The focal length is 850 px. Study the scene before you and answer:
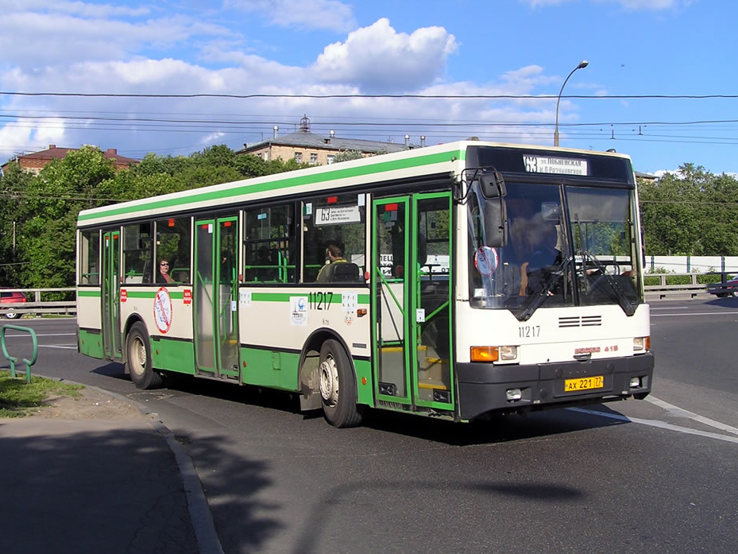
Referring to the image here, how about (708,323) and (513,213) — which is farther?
(708,323)

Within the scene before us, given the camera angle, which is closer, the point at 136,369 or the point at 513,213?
the point at 513,213

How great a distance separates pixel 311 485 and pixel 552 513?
2250mm

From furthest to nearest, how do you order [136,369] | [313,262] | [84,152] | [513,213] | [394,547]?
1. [84,152]
2. [136,369]
3. [313,262]
4. [513,213]
5. [394,547]

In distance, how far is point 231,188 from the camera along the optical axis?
12.5m

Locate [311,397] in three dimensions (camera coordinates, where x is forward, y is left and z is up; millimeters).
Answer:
(10655, 724, -1508)

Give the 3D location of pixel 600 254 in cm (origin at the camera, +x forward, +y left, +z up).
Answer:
(894, -244, 23)

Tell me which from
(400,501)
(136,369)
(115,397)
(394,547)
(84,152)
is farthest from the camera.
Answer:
(84,152)

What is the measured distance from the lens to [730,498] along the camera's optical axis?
670cm

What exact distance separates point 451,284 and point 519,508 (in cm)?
245

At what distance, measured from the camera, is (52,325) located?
111 ft

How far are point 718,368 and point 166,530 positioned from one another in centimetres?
1324

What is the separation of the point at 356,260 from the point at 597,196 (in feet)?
9.12

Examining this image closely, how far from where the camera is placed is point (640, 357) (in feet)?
29.6

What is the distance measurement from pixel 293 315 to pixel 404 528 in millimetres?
5034

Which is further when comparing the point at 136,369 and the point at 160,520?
the point at 136,369

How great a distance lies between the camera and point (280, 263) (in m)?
11.3

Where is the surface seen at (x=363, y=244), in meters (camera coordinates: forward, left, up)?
(9.72, 0.06, 0.37)

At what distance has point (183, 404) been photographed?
13.2 m

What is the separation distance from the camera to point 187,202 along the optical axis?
13558 millimetres

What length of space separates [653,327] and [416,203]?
1997cm

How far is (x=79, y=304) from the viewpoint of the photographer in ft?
57.0

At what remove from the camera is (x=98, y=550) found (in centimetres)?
549
